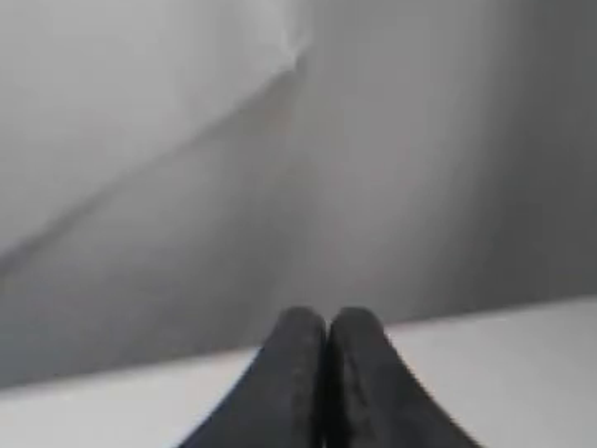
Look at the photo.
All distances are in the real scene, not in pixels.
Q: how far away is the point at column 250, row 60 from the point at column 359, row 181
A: 18.5 cm
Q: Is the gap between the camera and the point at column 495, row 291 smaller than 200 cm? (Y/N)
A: Y
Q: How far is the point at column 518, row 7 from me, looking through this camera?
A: 86.5 cm
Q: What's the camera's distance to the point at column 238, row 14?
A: 86.5 cm
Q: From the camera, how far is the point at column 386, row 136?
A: 91.5 cm
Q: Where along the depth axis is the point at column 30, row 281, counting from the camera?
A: 95.9 cm
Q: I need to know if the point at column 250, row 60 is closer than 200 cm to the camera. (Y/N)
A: Y
